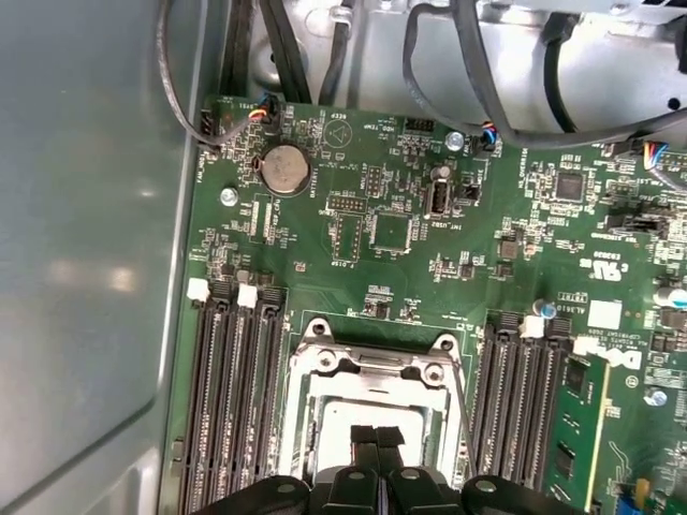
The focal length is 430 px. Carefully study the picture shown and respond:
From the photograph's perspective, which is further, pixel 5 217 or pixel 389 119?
pixel 389 119

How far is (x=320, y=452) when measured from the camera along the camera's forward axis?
0.180 m

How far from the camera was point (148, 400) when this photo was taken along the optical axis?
173 mm

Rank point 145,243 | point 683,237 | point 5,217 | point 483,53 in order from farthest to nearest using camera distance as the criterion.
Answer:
point 683,237 > point 145,243 > point 483,53 > point 5,217

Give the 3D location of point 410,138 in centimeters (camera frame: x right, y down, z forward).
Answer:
(2.9, -5.4, 18.3)

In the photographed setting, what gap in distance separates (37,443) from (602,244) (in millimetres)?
213

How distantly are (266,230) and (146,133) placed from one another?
2.39 inches

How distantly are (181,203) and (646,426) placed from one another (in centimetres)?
22.3

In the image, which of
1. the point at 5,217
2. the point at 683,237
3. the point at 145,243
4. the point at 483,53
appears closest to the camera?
the point at 5,217

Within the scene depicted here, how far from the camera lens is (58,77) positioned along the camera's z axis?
104 mm

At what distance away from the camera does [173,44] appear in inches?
6.15

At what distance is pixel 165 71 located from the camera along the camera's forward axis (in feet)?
0.478

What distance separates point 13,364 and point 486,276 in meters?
0.165

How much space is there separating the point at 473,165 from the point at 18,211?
16.0 centimetres

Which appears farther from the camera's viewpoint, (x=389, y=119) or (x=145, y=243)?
(x=389, y=119)

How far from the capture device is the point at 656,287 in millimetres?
181

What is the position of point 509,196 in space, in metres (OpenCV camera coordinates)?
(0.071, -0.029, 0.182)

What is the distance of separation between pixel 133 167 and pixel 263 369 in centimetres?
9.6

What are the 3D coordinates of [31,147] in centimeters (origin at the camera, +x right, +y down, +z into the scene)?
(-7.3, -2.7, 9.8)

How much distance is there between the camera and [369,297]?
0.185 metres

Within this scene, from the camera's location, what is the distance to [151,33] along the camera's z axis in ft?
0.465

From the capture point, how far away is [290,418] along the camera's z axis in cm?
18.6

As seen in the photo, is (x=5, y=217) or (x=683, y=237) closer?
(x=5, y=217)
